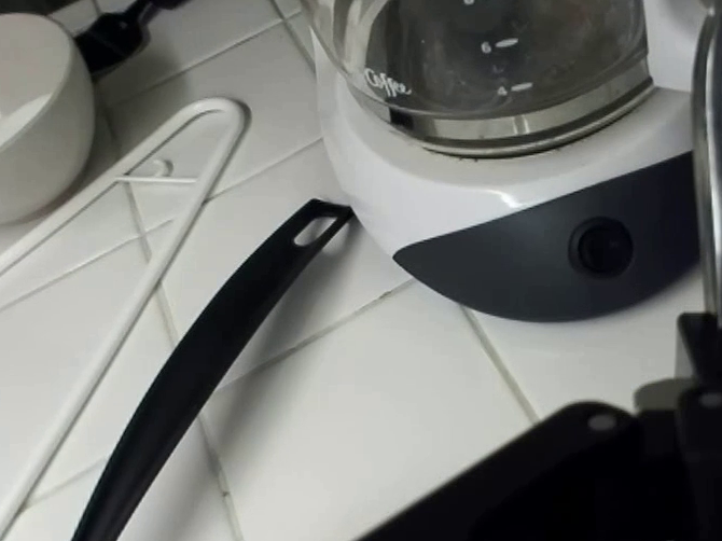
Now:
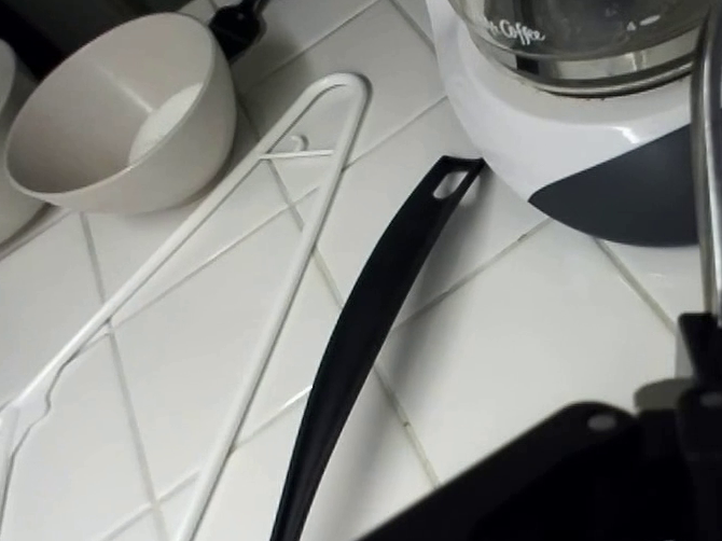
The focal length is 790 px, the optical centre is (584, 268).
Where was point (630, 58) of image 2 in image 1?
[510, 122]
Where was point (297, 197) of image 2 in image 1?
[150, 227]
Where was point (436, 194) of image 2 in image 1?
[298, 240]
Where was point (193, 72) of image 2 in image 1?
[46, 81]
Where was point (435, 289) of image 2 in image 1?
[282, 343]
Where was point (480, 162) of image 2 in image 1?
[349, 210]
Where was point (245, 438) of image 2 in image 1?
[42, 493]
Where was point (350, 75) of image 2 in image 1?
[229, 102]
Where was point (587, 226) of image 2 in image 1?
[453, 292]
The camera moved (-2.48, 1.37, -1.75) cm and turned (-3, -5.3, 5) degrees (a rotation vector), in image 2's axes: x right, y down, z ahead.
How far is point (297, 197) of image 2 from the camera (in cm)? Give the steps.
Same point in image 1: (150, 227)
Lens distortion: small
Without the rotation = (150, 227) rotated by (3, 5.3, -5) degrees = (236, 222)
Disparity in x = 236 - 297 = -61 px
Pixels from centre = 236 - 584 = -348 px
Depth = (focal length · move right - pixels from centre · move ahead) / disparity = (790 · (-2.48) - (-348) · (-1.75)) / (-61) = (-1959.2 - 609) / (-61) = -2568.2 / (-61) = 42.1 cm
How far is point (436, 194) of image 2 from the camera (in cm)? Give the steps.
Same point in image 1: (298, 240)
Lens distortion: small
Without the rotation = (298, 240) rotated by (3, 5.3, -5) degrees = (374, 221)
Disparity in x = 374 - 436 = -62 px
Pixels from centre = 374 - 584 = -210 px
Depth = (focal length · move right - pixels from centre · move ahead) / disparity = (790 · (-2.48) - (-210) · (-1.75)) / (-62) = (-1959.2 - 367.5) / (-62) = -2326.7 / (-62) = 37.5 cm
